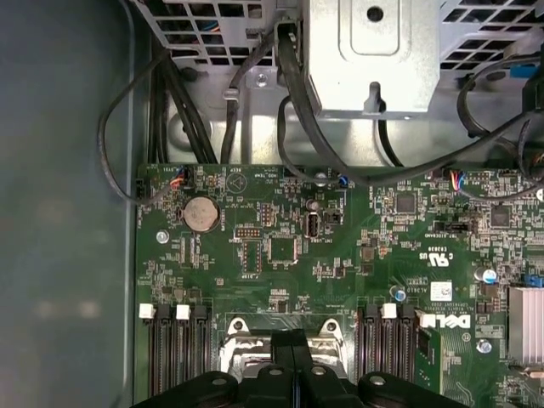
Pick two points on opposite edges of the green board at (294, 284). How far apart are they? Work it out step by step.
True size ≈ 22.4 cm
Endpoints: (136, 282), (507, 288)
Size in pixels = √((507 − 136)² + (288 − 282)²) = 371 px
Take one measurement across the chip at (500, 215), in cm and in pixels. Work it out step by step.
True size ≈ 1.3 cm
Endpoints: (500, 206), (500, 227)
Size in pixels = 227 − 206 = 21 px
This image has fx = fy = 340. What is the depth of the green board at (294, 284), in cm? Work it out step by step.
Depth = focal length × true size / size in pixels = 340 × 22.4 / 371 = 20.5 cm
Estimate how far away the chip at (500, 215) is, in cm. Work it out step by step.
Depth = focal length × true size / size in pixels = 340 × 1.3 / 21 = 21.0 cm
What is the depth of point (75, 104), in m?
0.143
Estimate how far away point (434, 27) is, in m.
0.122
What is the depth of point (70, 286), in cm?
14.2
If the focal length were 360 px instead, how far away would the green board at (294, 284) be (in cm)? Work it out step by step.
Depth = focal length × true size / size in pixels = 360 × 22.4 / 371 = 21.7 cm
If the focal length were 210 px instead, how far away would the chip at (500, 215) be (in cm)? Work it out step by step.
Depth = focal length × true size / size in pixels = 210 × 1.3 / 21 = 13.0 cm
